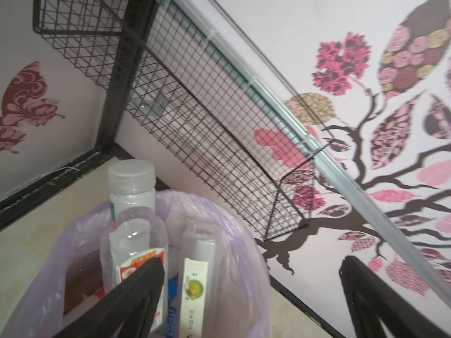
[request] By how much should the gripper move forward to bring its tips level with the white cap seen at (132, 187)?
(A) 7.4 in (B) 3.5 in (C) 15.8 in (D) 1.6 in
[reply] B
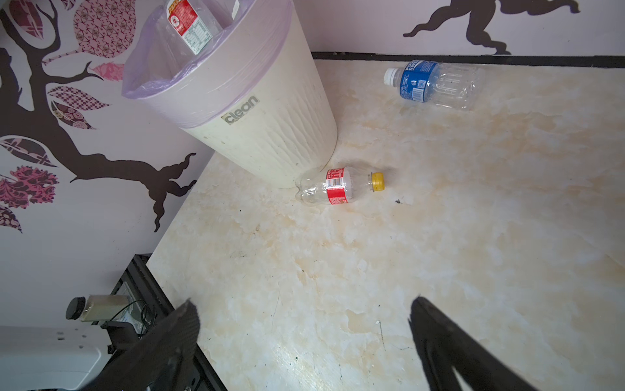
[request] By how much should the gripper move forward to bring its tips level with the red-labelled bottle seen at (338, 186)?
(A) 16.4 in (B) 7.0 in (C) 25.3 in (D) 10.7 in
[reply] D
